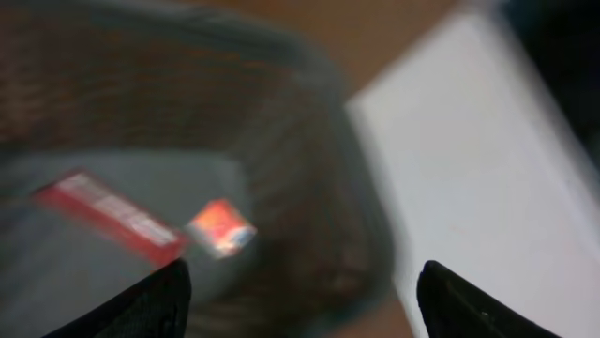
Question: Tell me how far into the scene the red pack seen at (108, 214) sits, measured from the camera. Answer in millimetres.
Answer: 389

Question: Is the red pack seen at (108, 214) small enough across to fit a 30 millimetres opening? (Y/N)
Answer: N

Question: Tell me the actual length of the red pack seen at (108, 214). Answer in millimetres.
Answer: 178

